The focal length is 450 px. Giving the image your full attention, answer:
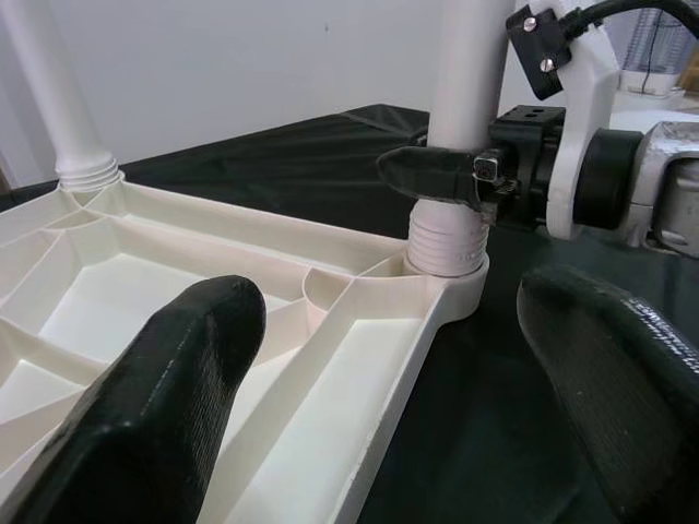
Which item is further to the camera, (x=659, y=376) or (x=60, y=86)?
(x=60, y=86)

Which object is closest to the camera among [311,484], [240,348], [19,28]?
[240,348]

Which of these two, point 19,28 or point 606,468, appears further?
point 19,28

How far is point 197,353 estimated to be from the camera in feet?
0.223

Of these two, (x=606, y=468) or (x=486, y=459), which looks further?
(x=486, y=459)

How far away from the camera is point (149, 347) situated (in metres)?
0.066

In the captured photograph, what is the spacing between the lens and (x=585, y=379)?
7.8 centimetres

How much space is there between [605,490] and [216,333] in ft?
0.229

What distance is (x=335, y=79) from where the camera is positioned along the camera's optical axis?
792mm

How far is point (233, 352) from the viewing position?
8.5 cm

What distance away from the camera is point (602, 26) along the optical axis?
0.196 metres

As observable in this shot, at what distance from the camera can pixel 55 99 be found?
13.52 inches

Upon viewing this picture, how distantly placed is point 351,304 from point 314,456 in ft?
0.333

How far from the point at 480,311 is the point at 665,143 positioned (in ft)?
0.518

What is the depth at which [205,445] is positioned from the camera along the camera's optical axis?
0.236 ft

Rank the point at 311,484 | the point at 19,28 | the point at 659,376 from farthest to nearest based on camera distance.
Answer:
the point at 19,28 → the point at 311,484 → the point at 659,376

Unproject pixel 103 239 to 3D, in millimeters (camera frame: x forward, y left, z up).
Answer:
(365, 205, 18)

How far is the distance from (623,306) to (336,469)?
0.528 feet

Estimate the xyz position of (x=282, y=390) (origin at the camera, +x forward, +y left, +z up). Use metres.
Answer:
(0.223, 0.035, -0.064)

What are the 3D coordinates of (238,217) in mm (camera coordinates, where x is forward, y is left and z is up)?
(368, 94, 36)

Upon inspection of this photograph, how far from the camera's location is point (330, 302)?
0.296m

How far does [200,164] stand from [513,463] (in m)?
0.463

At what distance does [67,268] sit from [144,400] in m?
0.335
